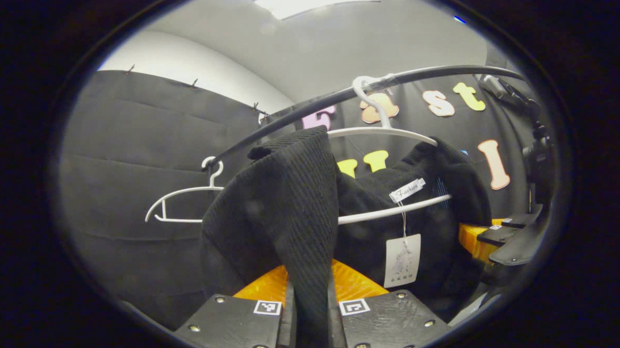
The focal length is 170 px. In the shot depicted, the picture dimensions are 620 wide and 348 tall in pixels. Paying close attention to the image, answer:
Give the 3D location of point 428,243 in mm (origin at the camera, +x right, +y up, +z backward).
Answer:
(155, -102, -158)

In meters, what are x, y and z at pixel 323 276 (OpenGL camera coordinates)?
(0.009, -0.074, -0.087)

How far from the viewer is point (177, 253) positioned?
0.51m

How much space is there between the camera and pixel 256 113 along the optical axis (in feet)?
4.50

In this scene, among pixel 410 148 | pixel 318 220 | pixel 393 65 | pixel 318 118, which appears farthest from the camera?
pixel 393 65

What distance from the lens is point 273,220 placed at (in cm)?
11.0

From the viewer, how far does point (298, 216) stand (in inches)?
3.99

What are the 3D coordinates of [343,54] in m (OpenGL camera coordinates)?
(0.499, 1.993, -1.804)

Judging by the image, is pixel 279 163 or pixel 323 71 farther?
pixel 323 71

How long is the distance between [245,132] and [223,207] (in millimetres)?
1188

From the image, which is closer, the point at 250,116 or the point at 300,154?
the point at 300,154

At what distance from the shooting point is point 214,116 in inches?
37.74

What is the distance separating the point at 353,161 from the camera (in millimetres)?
864

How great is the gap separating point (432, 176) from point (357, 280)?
0.18 metres

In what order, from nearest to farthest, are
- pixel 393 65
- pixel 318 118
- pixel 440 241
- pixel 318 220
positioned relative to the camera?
1. pixel 318 220
2. pixel 440 241
3. pixel 318 118
4. pixel 393 65

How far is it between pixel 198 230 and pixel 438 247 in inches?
35.69

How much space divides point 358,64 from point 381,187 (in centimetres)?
270.3

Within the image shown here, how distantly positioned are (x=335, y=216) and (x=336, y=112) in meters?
1.10

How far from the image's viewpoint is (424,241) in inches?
6.46

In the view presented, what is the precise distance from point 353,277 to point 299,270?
0.04 m

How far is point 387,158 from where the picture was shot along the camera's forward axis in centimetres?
78.1

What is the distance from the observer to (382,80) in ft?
0.59

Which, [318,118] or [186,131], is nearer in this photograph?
[186,131]
